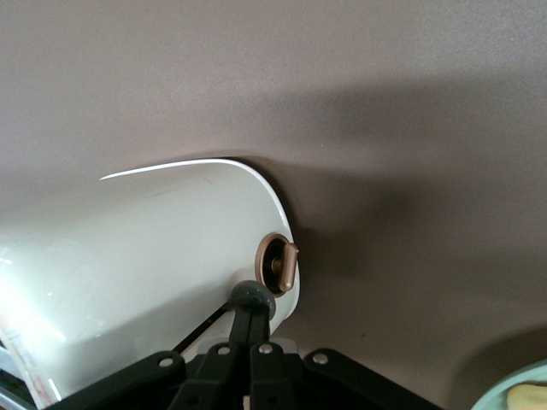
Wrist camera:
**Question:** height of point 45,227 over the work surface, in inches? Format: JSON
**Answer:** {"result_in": 5.5}

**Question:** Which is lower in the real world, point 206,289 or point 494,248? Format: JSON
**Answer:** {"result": "point 494,248"}

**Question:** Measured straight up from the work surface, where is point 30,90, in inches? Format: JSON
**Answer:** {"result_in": 0.0}

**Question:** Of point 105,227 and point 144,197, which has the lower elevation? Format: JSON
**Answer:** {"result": "point 144,197"}

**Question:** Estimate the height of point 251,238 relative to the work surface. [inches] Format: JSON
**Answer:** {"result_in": 2.2}

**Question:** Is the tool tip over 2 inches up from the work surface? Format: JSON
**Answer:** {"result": true}

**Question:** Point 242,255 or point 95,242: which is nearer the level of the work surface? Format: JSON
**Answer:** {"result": "point 242,255"}

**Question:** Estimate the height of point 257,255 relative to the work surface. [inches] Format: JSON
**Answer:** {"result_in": 2.3}

